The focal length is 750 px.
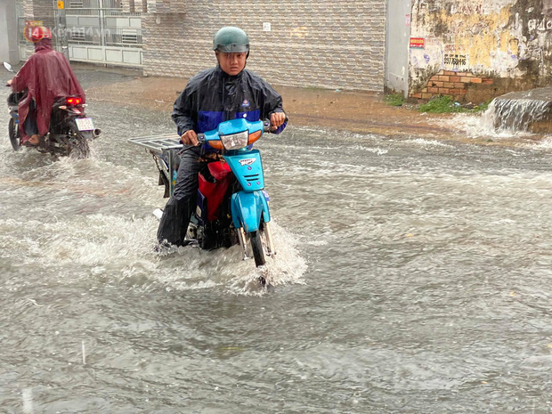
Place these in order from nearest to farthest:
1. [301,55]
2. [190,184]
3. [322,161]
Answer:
[190,184], [322,161], [301,55]

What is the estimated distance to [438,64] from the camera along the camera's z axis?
1477cm

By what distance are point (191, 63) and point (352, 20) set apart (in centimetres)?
581

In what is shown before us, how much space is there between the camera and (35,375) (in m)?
3.99

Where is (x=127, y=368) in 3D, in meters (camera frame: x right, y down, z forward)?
(-0.80, 0.87, 4.05)

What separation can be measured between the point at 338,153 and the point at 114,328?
6289mm

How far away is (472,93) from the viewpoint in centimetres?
1430

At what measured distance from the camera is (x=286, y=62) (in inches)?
744

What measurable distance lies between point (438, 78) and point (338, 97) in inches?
106

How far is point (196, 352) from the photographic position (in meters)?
4.24

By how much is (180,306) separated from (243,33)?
193 cm

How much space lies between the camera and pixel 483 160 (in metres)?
9.68

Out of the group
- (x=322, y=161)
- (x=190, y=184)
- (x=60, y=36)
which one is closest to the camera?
(x=190, y=184)

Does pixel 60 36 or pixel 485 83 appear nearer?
pixel 485 83

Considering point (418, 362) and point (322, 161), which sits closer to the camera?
point (418, 362)

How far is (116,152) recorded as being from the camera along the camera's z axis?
10.7 meters

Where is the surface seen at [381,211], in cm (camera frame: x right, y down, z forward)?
(102, 4, 729)

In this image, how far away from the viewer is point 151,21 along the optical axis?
22.3 metres

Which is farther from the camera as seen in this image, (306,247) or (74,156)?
(74,156)

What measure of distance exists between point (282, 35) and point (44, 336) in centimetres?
1538

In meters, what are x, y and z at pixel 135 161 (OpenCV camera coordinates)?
(-1.87, -0.61, 10.05)

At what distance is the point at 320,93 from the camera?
17.6 m

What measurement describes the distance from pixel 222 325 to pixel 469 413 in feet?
5.56
